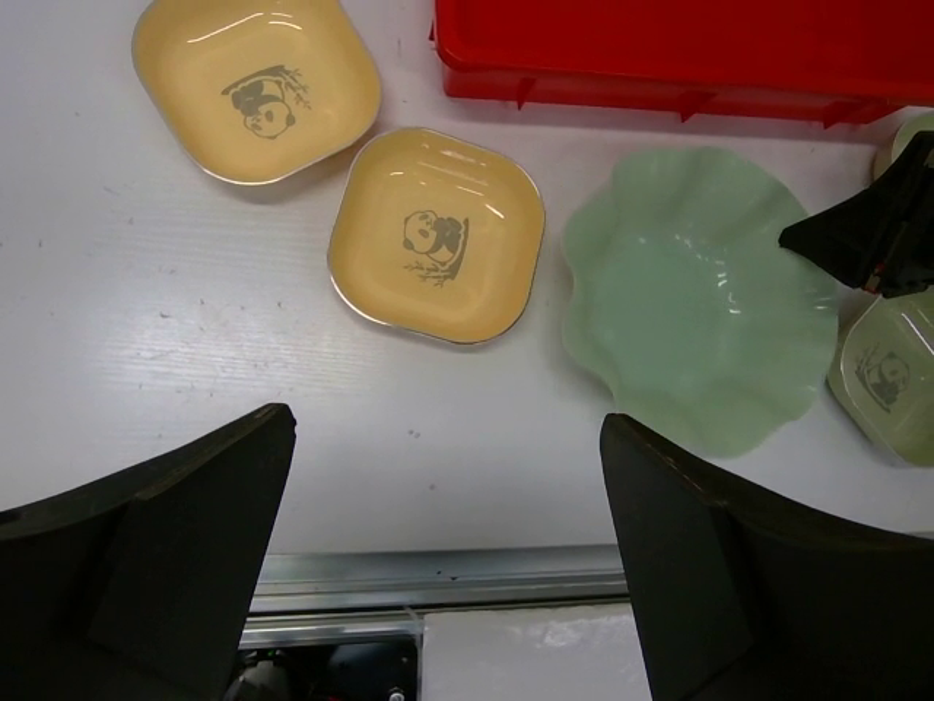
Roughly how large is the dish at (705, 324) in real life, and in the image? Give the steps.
Real span ~ 23.0 cm
Edge pixels: (597, 194), (809, 406)
Apparent span = sqrt((809 - 597)**2 + (406 - 194)**2) = 300 px
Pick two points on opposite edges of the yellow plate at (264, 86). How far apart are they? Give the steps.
Real span ~ 15.3 cm
Edge pixels: (148, 92), (380, 92)
Apparent span = 380 - 148 = 232 px
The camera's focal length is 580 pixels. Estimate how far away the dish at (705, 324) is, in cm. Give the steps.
Depth = focal length * real span / apparent span = 580 * 23.0 / 300 = 44.5 cm
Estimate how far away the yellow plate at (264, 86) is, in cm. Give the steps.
Depth = focal length * real span / apparent span = 580 * 15.3 / 232 = 38.2 cm
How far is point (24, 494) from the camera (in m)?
0.36
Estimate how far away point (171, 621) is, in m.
0.09
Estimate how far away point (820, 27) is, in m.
0.52
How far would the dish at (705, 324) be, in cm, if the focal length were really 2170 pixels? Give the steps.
Depth = focal length * real span / apparent span = 2170 * 23.0 / 300 = 166.4 cm
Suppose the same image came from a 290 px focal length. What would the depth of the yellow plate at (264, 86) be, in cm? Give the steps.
Depth = focal length * real span / apparent span = 290 * 15.3 / 232 = 19.1 cm
